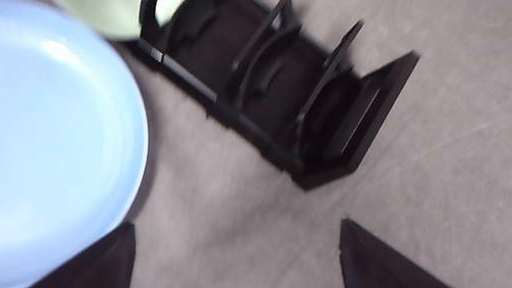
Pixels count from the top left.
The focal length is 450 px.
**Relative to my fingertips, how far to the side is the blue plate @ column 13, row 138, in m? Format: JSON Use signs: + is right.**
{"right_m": -0.157}

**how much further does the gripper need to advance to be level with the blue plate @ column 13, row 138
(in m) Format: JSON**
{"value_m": 0.190}

